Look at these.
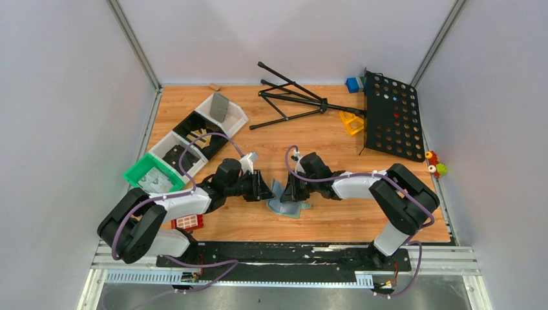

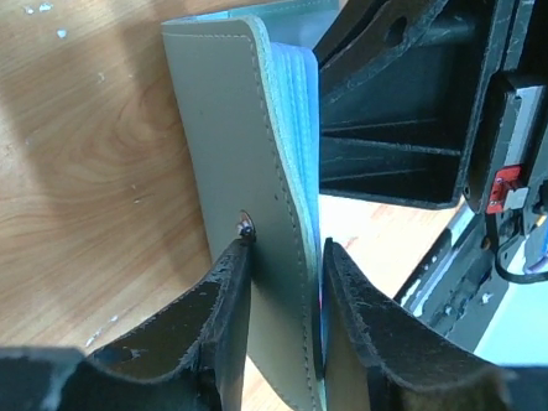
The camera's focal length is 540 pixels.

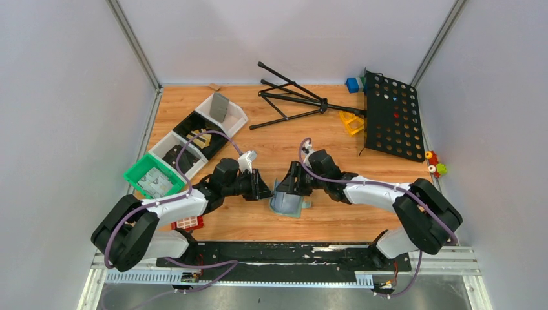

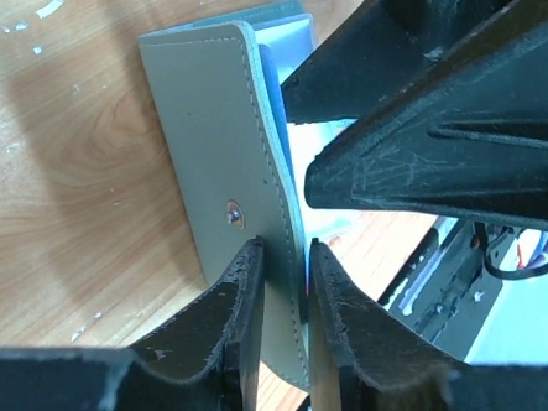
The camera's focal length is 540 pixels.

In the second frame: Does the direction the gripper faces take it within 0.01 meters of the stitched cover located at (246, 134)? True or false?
False.
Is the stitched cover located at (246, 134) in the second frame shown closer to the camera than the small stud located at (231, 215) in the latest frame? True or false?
True.
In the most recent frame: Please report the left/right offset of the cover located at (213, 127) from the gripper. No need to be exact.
Left 0.02 meters.
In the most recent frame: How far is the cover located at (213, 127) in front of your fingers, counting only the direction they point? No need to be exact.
0.03 meters.
